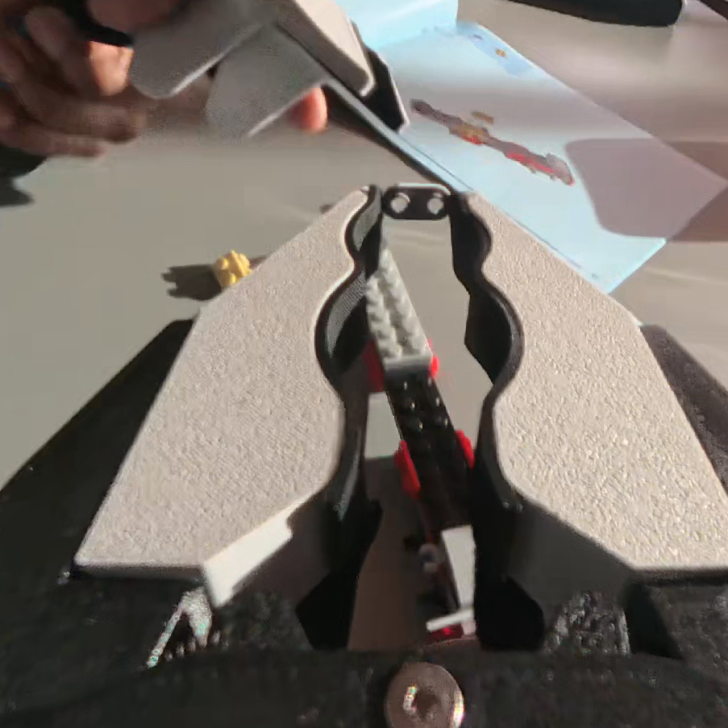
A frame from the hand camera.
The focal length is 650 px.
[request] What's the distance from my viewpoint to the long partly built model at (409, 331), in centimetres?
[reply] 21.1 cm or so.
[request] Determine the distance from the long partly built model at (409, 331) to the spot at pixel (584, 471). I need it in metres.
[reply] Estimated: 0.138 m.
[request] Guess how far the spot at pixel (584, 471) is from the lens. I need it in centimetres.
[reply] Roughly 7.5 cm from the viewpoint.
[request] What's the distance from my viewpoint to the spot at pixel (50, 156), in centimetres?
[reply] 27.1 cm.
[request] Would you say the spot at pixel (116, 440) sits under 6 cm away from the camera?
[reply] No.
